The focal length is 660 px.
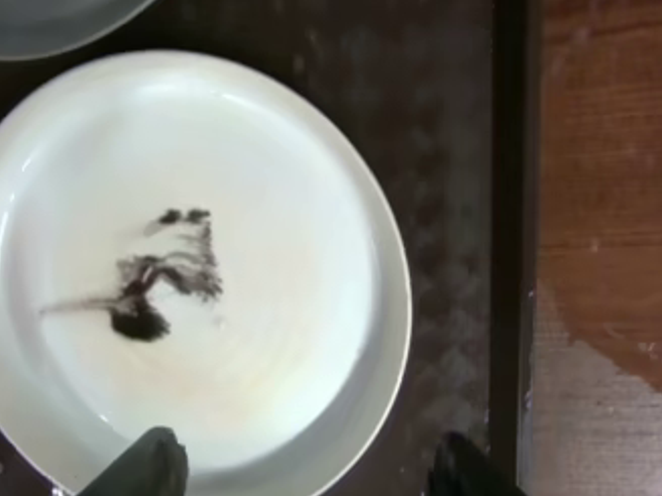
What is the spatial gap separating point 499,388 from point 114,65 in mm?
193

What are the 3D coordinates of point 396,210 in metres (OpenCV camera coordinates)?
(0.024, -0.014, 0.248)

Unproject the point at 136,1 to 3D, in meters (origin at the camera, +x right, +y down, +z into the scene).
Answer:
(-0.076, -0.097, 0.249)

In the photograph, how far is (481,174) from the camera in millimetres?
242

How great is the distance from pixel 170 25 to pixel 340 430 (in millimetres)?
173

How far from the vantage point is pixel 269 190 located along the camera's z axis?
0.251 metres

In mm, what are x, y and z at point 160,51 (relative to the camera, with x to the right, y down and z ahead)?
(-65, -75, 243)

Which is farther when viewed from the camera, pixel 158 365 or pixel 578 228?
pixel 158 365

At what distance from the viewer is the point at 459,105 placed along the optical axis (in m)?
0.240

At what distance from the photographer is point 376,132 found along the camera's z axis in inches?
9.66

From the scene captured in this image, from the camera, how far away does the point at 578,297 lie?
244 mm

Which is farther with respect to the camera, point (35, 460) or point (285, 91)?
point (35, 460)

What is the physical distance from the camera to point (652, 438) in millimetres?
248

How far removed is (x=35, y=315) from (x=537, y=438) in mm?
211

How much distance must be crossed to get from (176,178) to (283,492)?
133 mm

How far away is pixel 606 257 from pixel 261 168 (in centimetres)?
13.1

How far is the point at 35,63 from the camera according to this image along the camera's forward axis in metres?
0.263

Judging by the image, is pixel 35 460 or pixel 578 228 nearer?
pixel 578 228

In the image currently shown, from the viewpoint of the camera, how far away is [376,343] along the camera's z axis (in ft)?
0.826

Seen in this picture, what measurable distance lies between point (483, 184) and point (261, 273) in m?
0.091

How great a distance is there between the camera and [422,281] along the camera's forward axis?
25.1 cm
